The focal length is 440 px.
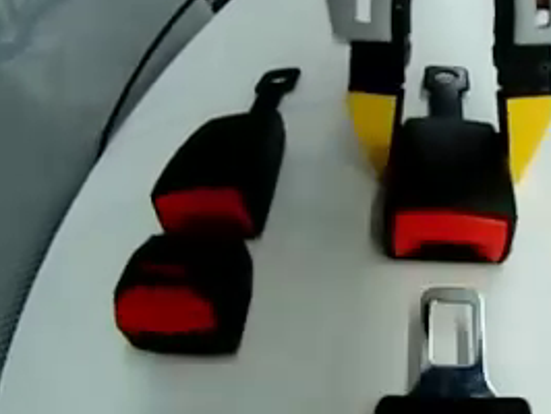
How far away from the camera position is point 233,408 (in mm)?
149

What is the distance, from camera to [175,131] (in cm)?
29.1

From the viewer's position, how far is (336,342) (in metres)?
0.155

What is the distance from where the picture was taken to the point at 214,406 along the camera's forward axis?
151 millimetres

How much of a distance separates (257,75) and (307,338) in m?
0.218

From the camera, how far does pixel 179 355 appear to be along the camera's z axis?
0.169 metres

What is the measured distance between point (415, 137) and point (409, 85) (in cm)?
9.6

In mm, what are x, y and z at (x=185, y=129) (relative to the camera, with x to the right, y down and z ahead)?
(-63, -52, 289)

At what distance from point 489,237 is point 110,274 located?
0.591 ft

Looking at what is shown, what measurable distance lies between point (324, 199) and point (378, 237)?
0.117 feet

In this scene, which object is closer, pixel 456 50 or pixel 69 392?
pixel 69 392

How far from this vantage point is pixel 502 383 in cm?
12.5

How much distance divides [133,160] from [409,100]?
17.9cm

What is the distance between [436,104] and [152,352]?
19.2cm

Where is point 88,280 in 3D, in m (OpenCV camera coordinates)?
(-0.103, 0.033, 0.217)

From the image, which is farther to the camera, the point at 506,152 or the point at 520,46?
the point at 506,152

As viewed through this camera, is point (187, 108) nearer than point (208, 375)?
No

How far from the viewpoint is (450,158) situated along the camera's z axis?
16.8 cm

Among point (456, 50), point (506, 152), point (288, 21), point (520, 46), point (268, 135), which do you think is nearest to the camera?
point (520, 46)

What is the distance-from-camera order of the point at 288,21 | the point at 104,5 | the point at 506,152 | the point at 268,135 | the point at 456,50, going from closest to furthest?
the point at 506,152 < the point at 268,135 < the point at 456,50 < the point at 104,5 < the point at 288,21

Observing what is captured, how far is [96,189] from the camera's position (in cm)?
27.1

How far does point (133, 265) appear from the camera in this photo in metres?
0.169

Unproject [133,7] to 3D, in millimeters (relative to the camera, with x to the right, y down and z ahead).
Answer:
(-149, -187, 373)
